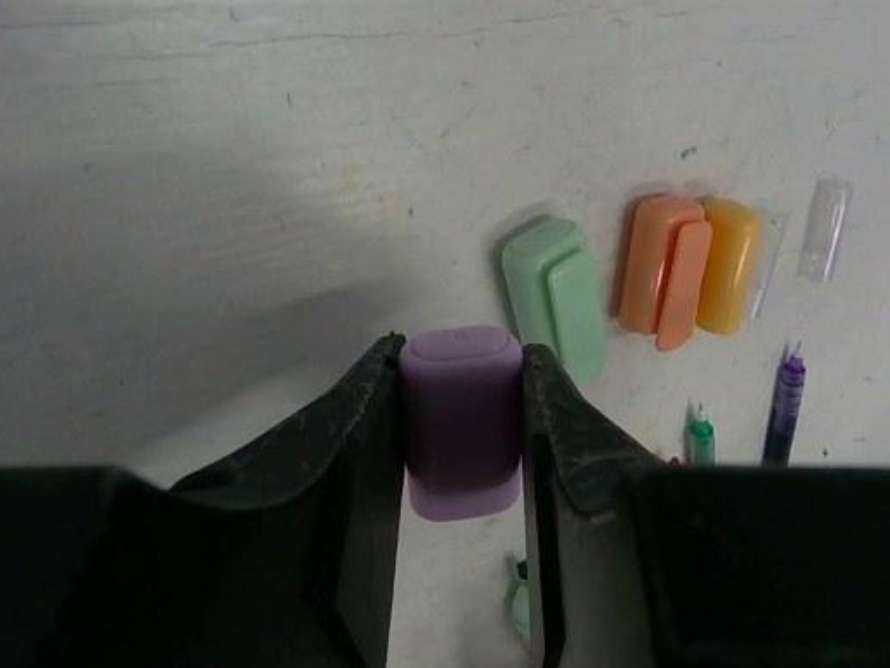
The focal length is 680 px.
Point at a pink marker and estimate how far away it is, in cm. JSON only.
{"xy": [460, 373], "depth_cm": 12.7}
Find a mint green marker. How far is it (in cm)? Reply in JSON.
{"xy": [700, 429], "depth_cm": 26.2}
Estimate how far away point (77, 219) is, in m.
0.117
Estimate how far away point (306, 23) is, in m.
0.129
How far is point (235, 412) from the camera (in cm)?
14.8
